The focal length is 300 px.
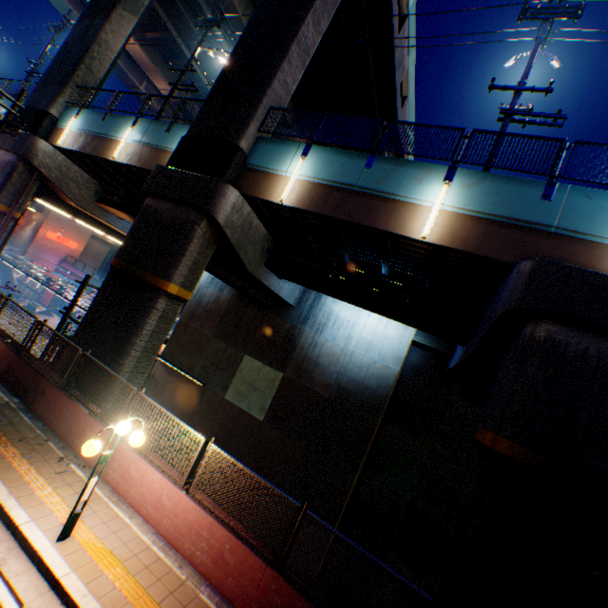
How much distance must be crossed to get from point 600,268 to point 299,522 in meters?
9.05

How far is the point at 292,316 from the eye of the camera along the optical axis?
19344 mm

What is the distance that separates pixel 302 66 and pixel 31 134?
15.3m

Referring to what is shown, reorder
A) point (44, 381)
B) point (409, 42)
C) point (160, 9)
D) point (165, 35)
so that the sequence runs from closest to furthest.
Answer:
point (44, 381), point (409, 42), point (160, 9), point (165, 35)

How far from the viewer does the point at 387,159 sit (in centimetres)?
1005

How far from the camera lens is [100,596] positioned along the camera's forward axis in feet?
16.3

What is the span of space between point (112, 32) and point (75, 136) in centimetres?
745

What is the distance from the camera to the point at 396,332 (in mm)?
17047

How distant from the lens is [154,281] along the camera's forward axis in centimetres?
1091

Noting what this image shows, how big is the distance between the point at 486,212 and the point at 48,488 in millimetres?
12675

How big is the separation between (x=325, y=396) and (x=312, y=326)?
4215mm

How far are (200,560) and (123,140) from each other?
17534 millimetres

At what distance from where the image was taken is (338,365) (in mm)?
17578

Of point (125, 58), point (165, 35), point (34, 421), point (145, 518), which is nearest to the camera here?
point (145, 518)

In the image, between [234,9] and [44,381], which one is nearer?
[44,381]

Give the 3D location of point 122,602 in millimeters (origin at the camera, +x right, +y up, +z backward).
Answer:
(-3006, -4937, -5023)

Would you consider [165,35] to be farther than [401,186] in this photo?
Yes

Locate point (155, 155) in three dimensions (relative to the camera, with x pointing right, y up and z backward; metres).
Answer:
(-6.86, 6.86, -14.03)

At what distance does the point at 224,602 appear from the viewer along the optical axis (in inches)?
228

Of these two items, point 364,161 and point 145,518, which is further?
point 364,161

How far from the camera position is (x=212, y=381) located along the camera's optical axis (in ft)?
65.3

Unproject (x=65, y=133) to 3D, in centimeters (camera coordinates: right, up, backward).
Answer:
(-1323, 944, -1683)

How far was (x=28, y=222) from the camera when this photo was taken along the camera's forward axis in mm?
45781
